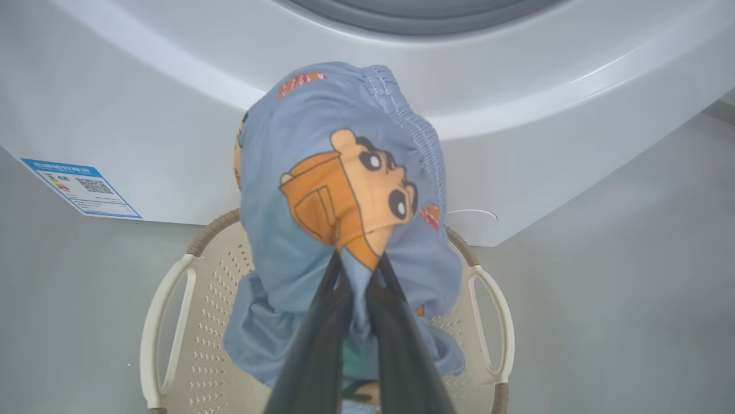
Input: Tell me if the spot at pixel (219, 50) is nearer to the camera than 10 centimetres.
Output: nope
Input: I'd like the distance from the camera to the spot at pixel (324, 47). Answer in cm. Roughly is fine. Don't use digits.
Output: nineteen centimetres
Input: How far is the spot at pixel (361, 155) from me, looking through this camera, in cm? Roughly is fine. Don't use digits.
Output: nine centimetres
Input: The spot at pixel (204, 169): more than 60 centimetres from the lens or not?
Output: nope
